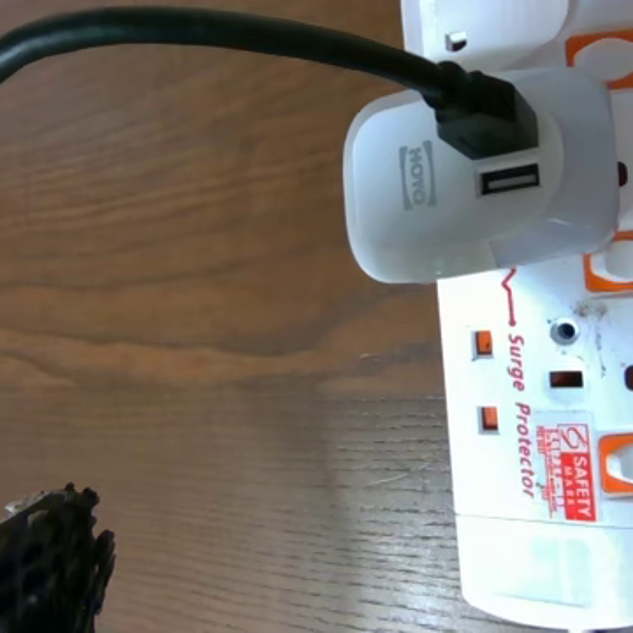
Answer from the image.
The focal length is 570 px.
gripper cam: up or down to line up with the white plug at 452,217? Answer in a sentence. In the wrist camera image, pointing straight at the white plug at 452,217 requires the gripper to move up.
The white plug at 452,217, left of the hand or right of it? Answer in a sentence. Relative to the end effector, the white plug at 452,217 falls on the right.
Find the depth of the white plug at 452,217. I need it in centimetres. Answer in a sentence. The camera is separated from the white plug at 452,217 by 13.6 cm.
